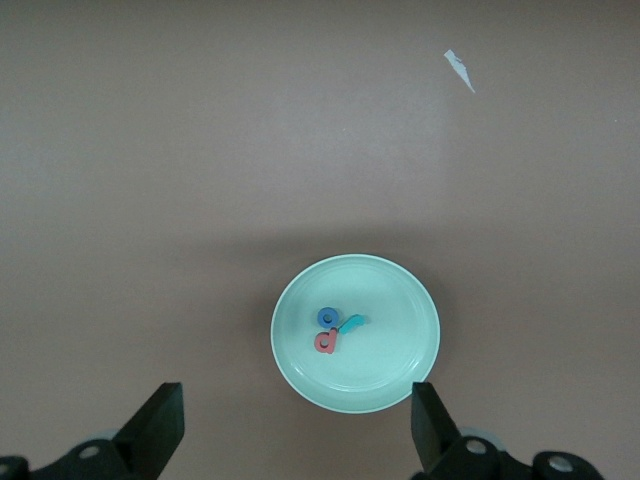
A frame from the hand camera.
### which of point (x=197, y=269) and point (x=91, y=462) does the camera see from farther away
The farther one is point (x=197, y=269).

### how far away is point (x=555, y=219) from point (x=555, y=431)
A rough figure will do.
Close to 273 millimetres.

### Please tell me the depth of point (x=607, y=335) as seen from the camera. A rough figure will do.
It's 469 millimetres away.

